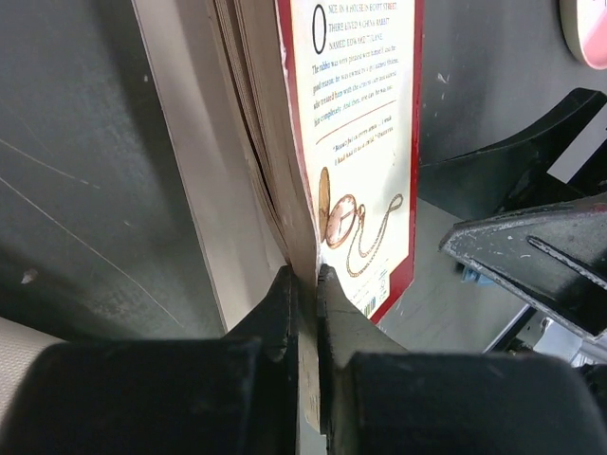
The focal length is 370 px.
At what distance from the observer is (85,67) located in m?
0.12

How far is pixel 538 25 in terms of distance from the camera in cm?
27.0

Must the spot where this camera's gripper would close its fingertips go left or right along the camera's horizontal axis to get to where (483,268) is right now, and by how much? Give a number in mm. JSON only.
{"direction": "right", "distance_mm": 75}

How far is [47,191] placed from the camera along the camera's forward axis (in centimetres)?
12.0

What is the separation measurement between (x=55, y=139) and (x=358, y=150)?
106 millimetres

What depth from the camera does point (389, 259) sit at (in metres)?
0.20

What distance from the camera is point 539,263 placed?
6.17 inches

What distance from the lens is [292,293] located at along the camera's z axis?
113 mm

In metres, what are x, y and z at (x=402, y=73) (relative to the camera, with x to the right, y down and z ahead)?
(0.042, -0.069, 0.164)

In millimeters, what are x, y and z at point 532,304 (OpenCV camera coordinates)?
(99, 34, 163)

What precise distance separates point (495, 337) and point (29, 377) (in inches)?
18.66

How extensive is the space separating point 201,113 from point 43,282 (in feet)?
0.27

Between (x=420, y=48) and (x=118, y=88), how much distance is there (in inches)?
5.24

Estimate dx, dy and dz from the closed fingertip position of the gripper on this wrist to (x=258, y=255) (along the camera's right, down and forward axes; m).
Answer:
(-0.025, -0.006, 0.031)

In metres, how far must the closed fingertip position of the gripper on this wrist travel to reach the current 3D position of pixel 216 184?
0.06

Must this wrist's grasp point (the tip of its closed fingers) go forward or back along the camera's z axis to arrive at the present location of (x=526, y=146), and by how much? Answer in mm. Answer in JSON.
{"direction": "forward", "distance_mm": 57}

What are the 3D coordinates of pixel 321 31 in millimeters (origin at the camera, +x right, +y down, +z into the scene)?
(4, -62, 116)

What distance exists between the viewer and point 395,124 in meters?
0.17

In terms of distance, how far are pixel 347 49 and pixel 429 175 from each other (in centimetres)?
12.0

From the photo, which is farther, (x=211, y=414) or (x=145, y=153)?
(x=145, y=153)

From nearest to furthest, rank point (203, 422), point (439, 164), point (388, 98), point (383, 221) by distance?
point (203, 422) < point (388, 98) < point (383, 221) < point (439, 164)

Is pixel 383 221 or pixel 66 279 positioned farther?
pixel 383 221

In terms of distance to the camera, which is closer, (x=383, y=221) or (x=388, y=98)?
(x=388, y=98)

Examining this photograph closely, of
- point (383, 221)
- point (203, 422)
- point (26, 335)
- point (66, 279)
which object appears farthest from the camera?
point (383, 221)

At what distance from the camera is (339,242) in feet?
0.50

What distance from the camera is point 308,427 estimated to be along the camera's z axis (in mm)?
252

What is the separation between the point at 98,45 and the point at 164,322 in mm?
109
